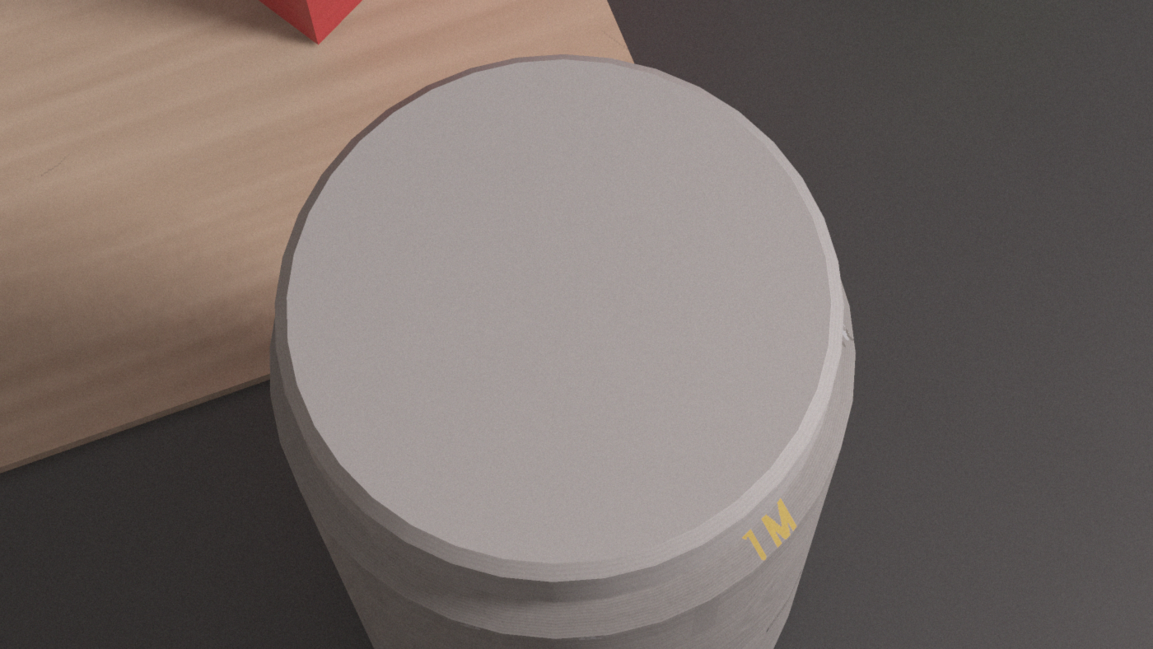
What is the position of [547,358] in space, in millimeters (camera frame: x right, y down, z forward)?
(-4, 5, 292)

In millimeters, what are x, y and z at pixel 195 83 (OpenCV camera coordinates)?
(-82, -52, 450)

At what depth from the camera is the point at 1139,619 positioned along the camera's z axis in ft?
1.33

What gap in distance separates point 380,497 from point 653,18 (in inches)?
7.85

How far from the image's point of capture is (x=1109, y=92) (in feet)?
1.47

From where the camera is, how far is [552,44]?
1.483 feet

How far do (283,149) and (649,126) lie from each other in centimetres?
15.6

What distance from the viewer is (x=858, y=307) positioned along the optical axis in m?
0.43

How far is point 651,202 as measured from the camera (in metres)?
0.30

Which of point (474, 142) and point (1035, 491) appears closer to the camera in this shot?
point (474, 142)

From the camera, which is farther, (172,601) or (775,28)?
(775,28)

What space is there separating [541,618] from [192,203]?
17.5cm

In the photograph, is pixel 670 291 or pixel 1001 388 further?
pixel 1001 388

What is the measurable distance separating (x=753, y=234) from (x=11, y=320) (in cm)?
19.3

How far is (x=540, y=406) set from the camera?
0.950 feet

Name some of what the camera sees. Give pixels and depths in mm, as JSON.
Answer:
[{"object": "jar", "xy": [563, 364], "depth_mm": 292}]

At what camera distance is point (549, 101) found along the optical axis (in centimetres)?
30.7

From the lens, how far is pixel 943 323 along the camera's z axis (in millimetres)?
429
